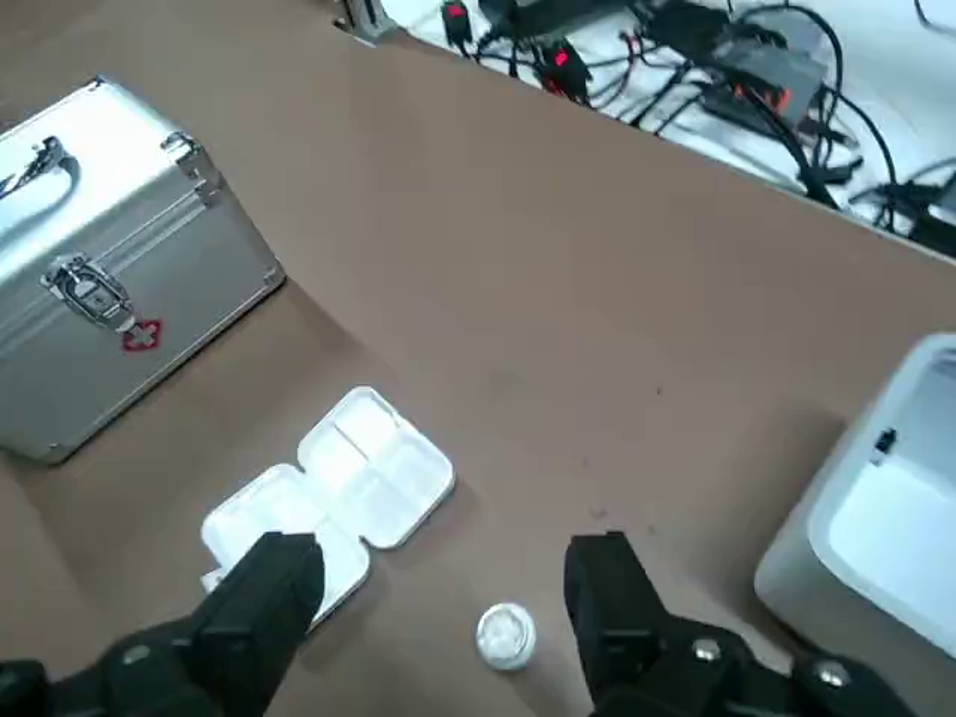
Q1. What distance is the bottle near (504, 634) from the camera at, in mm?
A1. Roughly 313 mm from the viewpoint.

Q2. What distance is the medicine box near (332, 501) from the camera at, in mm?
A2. Roughly 401 mm from the viewpoint.

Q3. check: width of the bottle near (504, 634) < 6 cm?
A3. Yep.

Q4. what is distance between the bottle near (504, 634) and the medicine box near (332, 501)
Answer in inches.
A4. It's about 6.1 in.

